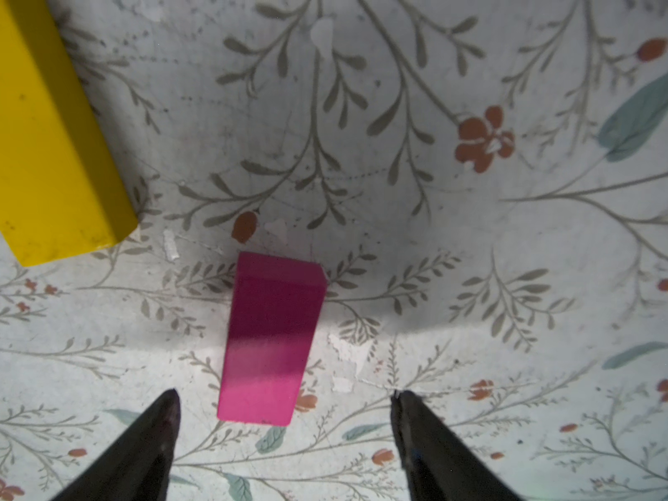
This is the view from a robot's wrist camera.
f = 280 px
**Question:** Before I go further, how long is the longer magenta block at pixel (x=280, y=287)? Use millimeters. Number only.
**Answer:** 63

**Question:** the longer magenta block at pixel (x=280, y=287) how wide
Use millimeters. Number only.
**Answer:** 28

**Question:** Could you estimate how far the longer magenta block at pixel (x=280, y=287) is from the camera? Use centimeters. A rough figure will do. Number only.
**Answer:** 9

